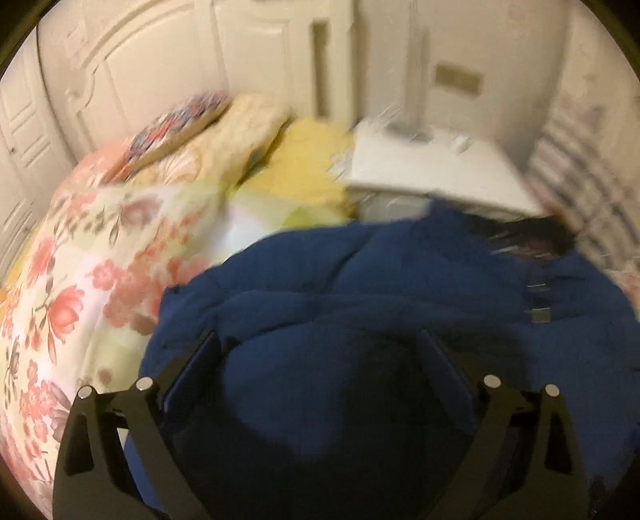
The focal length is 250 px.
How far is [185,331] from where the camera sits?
0.121 m

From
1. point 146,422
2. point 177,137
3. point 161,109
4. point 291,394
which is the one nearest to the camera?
point 146,422

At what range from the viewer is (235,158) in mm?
535

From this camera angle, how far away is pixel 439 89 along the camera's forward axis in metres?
0.612

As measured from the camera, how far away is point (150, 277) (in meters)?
0.169

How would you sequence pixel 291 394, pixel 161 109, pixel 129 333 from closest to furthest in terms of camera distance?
pixel 291 394 < pixel 129 333 < pixel 161 109

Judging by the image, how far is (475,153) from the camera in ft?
2.042

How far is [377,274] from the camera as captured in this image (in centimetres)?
16.3

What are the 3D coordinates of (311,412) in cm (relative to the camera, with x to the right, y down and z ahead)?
(-0.3, 6.1, 8.9)

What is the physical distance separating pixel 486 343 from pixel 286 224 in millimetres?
194

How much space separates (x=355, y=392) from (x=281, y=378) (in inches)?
1.30

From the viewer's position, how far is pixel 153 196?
0.678 feet

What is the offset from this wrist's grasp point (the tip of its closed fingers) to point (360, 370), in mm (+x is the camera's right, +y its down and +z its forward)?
(19, 12, -29)

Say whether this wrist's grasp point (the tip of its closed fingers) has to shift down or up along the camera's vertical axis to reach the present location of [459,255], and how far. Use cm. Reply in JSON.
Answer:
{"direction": "up", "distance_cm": 4.2}

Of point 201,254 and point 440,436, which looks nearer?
point 440,436

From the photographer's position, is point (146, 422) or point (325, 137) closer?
point (146, 422)

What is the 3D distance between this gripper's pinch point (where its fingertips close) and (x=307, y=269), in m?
0.049

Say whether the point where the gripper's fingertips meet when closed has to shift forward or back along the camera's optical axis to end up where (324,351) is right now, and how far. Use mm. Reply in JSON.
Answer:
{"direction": "back", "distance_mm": 21}

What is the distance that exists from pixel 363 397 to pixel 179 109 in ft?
2.672

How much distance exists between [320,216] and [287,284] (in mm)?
122

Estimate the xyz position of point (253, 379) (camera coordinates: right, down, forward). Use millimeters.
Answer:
(-30, 53, 102)

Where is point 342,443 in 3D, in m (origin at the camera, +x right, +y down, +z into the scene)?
(0.009, 0.070, 0.078)

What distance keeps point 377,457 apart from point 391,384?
0.113 feet

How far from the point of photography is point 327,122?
727 millimetres

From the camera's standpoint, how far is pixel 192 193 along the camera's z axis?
22.2 centimetres

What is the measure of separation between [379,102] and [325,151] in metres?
0.330

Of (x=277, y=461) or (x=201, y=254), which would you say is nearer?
(x=277, y=461)
